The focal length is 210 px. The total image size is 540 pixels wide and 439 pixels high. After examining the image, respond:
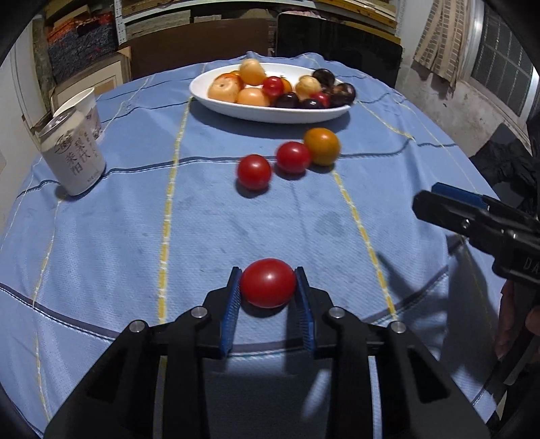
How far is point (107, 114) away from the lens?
277 millimetres

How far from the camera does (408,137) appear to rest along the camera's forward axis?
0.23m

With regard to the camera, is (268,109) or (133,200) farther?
(268,109)

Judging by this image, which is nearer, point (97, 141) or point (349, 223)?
point (349, 223)

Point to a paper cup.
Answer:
[83, 106]

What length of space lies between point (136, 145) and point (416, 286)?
33.3cm

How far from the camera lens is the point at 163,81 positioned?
0.36 meters

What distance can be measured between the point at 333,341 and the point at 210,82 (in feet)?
1.23

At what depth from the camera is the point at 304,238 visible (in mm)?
153

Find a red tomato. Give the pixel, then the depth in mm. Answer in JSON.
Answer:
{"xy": [268, 283], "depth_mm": 101}

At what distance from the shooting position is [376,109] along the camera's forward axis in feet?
1.03

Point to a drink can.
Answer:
[73,155]

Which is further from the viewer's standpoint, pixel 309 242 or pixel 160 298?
pixel 309 242

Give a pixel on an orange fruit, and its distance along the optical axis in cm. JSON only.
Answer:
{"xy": [321, 146], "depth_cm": 17.6}

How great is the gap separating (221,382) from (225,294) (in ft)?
0.20

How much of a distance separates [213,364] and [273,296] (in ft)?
0.19

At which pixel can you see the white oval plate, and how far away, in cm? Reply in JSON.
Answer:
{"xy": [270, 117], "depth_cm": 20.7}

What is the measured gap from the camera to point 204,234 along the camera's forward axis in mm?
150

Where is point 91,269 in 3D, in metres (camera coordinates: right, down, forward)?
(-0.144, 0.039, 0.122)

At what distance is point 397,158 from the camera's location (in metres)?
0.23

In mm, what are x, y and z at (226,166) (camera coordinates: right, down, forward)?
(-38, -54, 191)

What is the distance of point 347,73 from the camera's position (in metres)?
0.45
